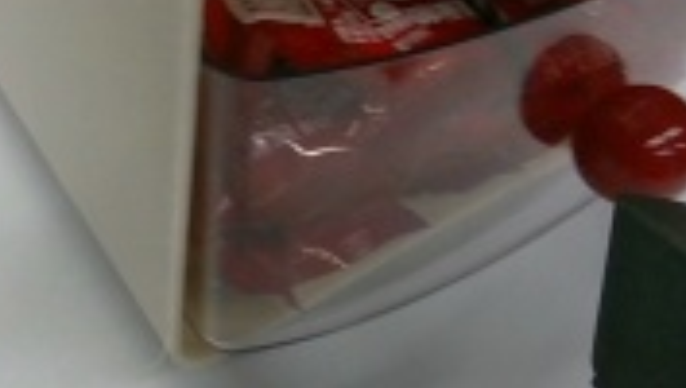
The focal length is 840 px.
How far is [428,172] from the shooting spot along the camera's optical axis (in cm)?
13.4

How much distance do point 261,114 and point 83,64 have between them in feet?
0.104

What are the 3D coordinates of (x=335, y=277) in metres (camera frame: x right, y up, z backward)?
(-0.002, -0.014, -0.139)

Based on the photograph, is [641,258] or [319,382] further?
[319,382]

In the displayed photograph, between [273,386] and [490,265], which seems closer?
[273,386]

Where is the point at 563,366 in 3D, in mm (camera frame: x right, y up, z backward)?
(41, -32, -167)

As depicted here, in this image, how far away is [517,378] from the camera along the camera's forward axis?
164 mm

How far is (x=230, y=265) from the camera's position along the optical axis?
0.383 feet

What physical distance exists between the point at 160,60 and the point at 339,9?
0.039 m

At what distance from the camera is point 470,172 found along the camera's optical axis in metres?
0.142

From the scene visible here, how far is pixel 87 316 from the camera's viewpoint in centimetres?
15.6

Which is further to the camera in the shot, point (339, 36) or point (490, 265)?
point (490, 265)

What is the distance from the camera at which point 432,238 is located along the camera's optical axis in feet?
0.493

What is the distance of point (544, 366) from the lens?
0.546ft

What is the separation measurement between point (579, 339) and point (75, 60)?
11.1cm

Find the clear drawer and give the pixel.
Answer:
(401, 195)

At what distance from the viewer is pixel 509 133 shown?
5.45 inches

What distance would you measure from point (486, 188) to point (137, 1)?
0.077m
